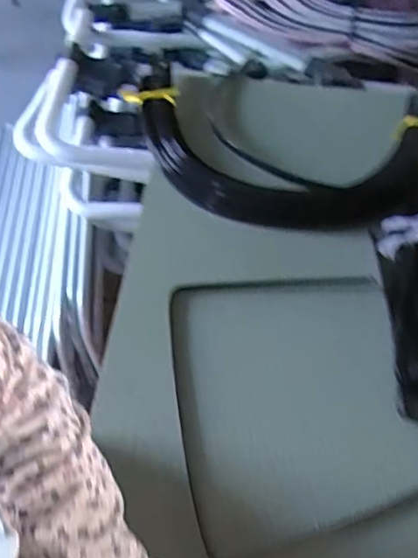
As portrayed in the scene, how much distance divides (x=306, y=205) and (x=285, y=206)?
2.9 cm

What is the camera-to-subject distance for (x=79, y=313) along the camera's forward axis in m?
1.013

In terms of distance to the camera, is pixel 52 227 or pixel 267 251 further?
pixel 52 227

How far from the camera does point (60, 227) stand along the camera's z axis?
1.100m

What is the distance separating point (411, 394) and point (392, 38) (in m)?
0.785

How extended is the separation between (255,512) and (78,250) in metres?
0.703

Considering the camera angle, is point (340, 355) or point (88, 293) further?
point (88, 293)

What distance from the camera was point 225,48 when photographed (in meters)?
1.175

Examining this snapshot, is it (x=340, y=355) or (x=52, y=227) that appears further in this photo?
(x=52, y=227)

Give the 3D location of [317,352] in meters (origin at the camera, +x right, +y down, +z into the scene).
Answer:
(0.131, 0.088, 0.623)

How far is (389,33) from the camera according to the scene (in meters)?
1.037

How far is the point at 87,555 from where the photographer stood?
1.021 feet

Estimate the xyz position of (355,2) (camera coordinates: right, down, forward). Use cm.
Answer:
(29.9, -56.5, 102.5)

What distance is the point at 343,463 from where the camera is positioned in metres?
0.560

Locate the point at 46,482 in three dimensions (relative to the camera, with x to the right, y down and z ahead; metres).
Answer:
(-0.092, 0.116, 0.310)

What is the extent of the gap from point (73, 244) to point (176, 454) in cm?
62.8

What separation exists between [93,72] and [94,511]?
0.931m

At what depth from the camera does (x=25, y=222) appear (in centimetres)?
113.5

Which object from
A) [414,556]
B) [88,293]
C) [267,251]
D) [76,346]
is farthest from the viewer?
[88,293]

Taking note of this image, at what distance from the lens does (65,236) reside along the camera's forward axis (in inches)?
43.45

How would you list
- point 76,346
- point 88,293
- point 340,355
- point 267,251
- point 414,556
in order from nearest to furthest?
point 414,556 → point 340,355 → point 267,251 → point 76,346 → point 88,293

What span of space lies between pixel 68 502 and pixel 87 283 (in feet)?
2.770

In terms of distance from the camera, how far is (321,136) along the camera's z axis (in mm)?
883
